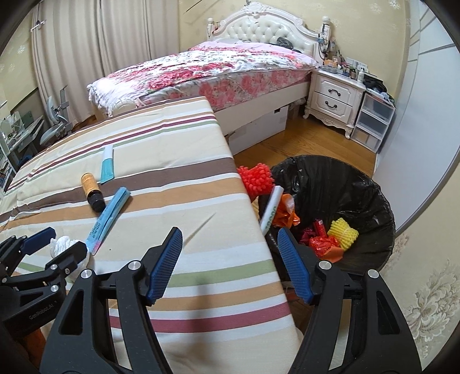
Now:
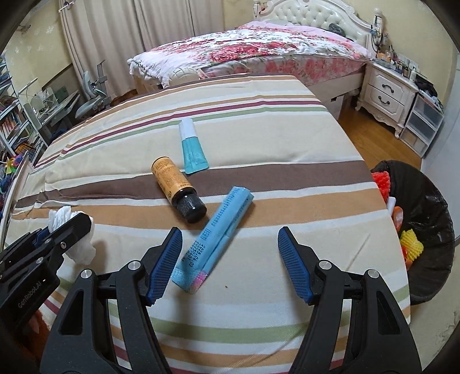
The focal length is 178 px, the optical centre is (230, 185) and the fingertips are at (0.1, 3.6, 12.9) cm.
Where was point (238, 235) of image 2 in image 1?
[120, 217]
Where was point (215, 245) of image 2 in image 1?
[104, 223]
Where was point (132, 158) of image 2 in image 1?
[74, 177]
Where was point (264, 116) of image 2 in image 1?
[159, 137]
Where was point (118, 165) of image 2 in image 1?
[66, 182]
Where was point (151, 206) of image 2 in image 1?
[80, 206]
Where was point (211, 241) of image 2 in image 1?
[103, 220]
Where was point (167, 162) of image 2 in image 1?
[88, 176]
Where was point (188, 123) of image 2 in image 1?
[109, 149]
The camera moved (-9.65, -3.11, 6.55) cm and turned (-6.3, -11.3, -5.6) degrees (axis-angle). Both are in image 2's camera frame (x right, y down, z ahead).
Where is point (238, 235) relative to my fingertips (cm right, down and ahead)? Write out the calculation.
Match in image 1: (120, 217)
Lens distortion: too large to triangulate
Estimated depth ~ 12.7 cm
Right of the camera = (x - centre x) * depth / focal length = (238 - 230) * 12.7 / 178 = 0.6 cm
Down from the camera = (y - centre y) * depth / focal length = (235 - 185) * 12.7 / 178 = 3.6 cm
Offset = (right, down, depth) - fingertips = (0.6, 3.6, 12.7) - (0.1, 3.6, 12.9) = (0.5, 0.0, -0.2) cm
Between the fingers? yes
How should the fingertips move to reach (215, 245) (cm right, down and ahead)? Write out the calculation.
Match in image 1: (104, 223)
Lens distortion: too large to triangulate
Estimated depth ~ 11.8 cm
Right of the camera ~ -1.1 cm
Down from the camera ~ 4.1 cm
Offset = (right, down, depth) - fingertips = (-1.1, 4.1, 11.8) - (0.1, 3.6, 12.9) = (-1.2, 0.5, -1.1) cm
Between the fingers? yes
